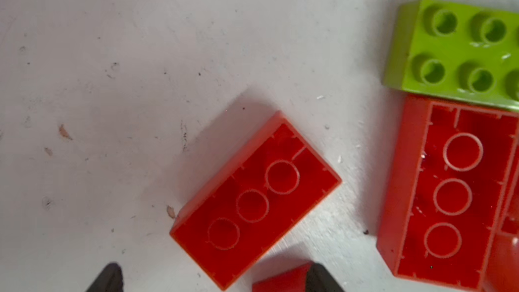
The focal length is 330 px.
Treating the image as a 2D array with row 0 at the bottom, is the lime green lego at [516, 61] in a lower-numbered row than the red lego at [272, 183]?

no

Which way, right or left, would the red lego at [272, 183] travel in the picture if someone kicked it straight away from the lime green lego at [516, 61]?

left

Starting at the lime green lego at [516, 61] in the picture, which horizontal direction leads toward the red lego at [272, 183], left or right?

left

